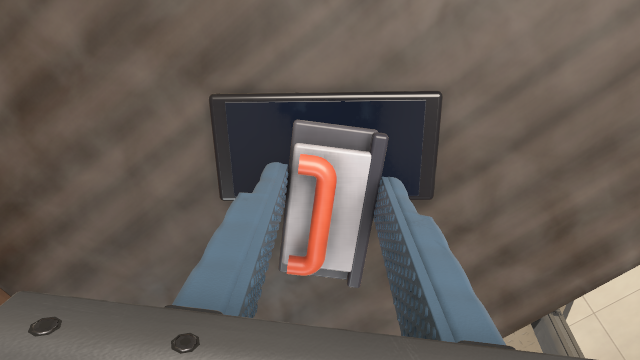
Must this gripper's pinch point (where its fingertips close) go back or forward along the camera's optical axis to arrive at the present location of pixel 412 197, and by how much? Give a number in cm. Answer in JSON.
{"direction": "forward", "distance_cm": 8.3}

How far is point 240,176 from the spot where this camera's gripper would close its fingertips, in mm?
101

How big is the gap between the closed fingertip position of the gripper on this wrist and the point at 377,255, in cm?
12.8

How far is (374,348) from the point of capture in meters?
0.073

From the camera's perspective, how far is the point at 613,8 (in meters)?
0.252

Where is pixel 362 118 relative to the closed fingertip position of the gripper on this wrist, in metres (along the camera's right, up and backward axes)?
(0.023, 0.048, -0.062)

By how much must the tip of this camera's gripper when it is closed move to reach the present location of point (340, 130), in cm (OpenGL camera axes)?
(0.4, 3.1, 0.8)

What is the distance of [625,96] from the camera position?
10.64 inches

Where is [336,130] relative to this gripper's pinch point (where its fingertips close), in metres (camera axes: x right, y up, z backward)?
(0.002, 0.031, 0.008)

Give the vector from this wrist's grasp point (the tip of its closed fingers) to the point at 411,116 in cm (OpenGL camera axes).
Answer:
(5.6, 4.9, -6.1)

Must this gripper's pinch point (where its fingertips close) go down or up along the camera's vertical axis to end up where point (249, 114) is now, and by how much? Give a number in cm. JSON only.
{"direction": "up", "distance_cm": 5.1}

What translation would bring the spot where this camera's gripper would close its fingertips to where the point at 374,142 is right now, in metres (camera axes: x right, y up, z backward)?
(0.021, 0.024, 0.013)

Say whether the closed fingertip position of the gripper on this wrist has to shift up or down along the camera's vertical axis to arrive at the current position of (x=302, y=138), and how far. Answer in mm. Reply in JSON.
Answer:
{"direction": "up", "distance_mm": 27}

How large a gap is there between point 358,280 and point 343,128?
8.6 centimetres

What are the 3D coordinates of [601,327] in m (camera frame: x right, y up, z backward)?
(0.860, -0.451, -1.211)

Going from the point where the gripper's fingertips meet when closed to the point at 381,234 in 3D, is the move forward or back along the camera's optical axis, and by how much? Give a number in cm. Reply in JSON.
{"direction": "back", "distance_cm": 2.8}

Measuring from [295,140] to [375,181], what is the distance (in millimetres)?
46

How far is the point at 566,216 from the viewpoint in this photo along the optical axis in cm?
30.2

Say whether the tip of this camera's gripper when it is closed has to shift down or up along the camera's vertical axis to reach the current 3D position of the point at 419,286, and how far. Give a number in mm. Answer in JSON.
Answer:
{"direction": "down", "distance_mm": 25}
